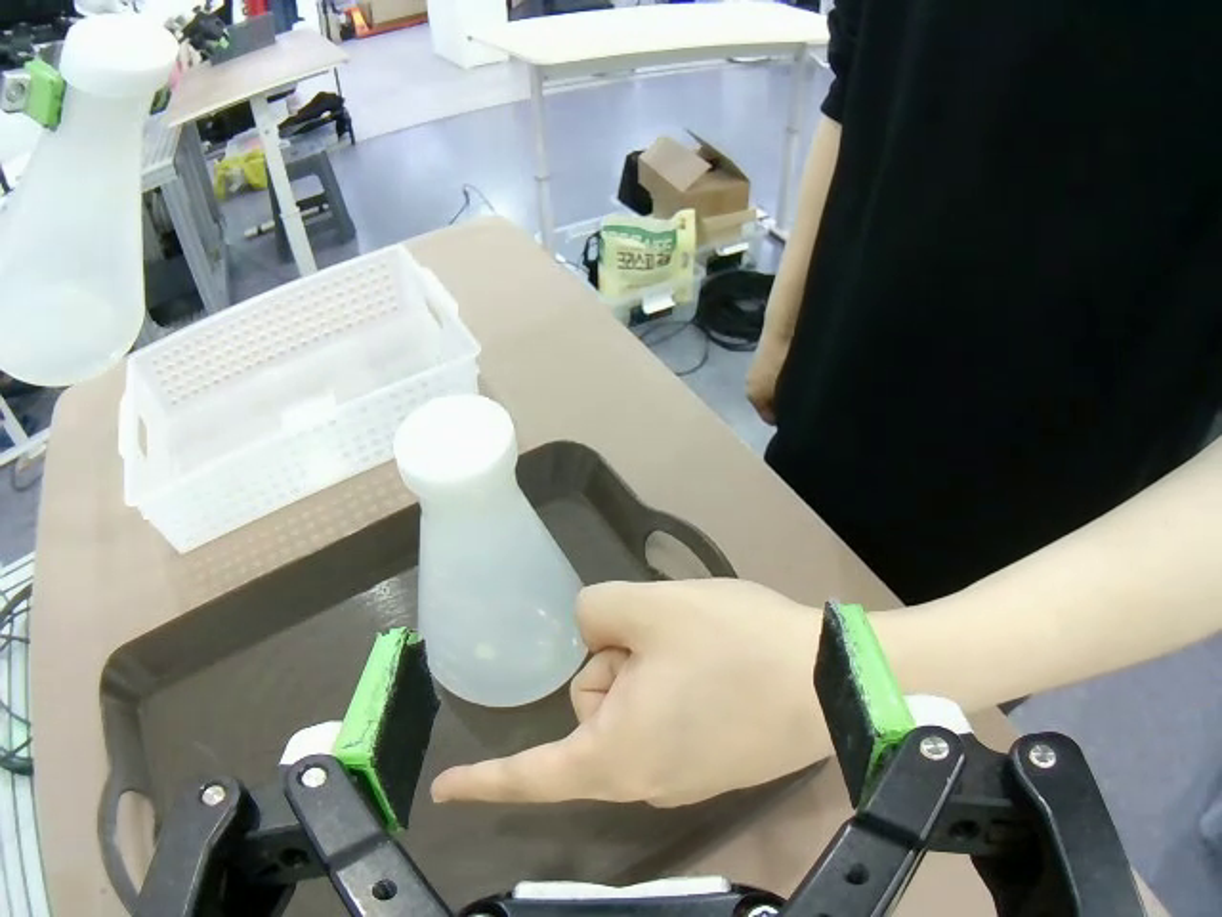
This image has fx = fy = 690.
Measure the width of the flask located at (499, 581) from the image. 6.4cm
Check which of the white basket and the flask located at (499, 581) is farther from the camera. the white basket
